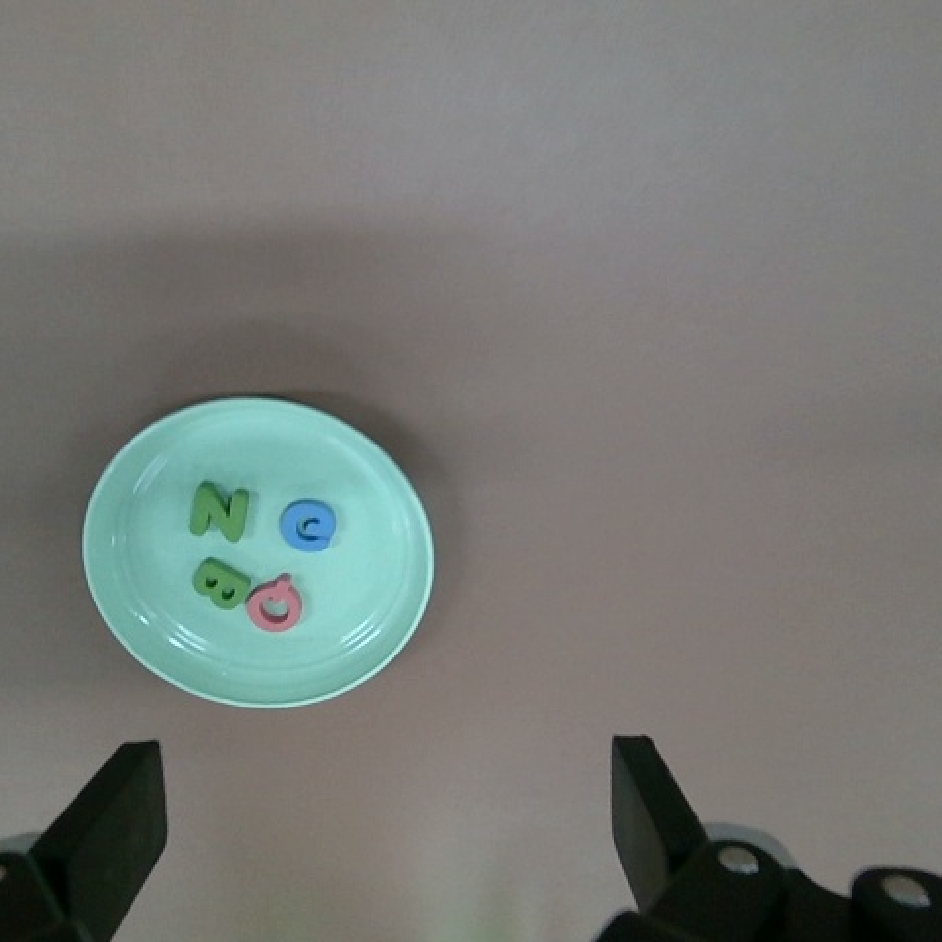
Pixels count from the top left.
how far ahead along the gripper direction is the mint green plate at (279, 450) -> 27.6 centimeters
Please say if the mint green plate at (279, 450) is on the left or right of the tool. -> Left
